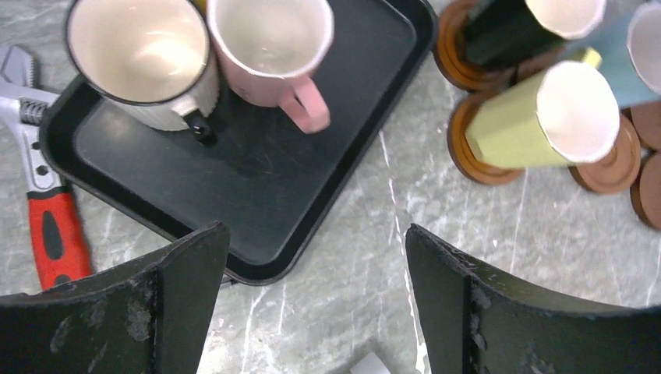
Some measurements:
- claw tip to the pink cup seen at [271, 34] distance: 7 inches
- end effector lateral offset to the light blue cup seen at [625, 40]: right: 10 inches
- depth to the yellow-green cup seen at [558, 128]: 12 inches
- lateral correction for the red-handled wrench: left
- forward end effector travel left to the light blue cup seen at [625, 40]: 8 inches
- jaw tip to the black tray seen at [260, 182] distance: 8 inches
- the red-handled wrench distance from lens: 11 inches
